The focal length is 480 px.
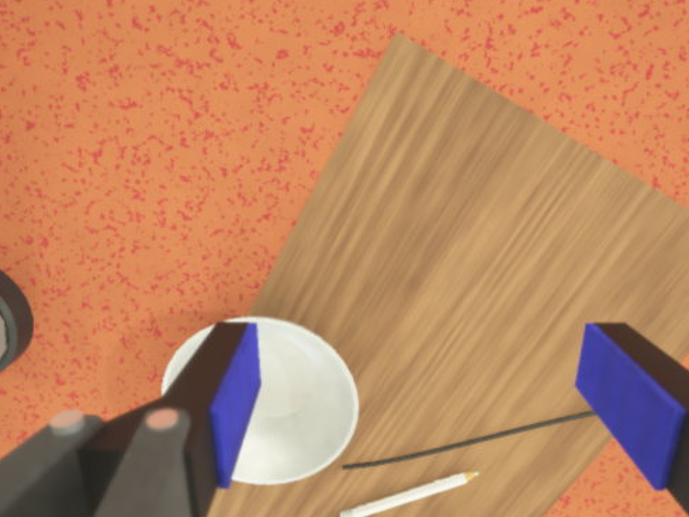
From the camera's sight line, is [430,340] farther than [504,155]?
Yes

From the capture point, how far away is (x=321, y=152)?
0.303 m

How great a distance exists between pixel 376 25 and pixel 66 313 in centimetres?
28.3

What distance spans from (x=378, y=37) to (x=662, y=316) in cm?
26.8

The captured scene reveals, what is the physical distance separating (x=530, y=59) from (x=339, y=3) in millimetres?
116

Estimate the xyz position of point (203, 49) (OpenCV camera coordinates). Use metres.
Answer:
(-0.083, -0.123, 0.285)

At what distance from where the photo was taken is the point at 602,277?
1.066ft

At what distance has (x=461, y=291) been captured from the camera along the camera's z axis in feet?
1.084

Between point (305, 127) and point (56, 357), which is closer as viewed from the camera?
point (305, 127)

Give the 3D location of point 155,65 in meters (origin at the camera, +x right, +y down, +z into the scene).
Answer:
(-0.112, -0.115, 0.289)

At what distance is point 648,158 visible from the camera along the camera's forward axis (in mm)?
300

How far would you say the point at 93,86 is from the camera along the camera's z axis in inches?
11.56

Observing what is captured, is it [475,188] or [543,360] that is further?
[543,360]

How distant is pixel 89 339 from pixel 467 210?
28.1cm

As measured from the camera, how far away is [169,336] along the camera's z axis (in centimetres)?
34.8

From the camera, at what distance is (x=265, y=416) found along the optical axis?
0.362m

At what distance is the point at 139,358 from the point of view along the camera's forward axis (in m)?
0.354
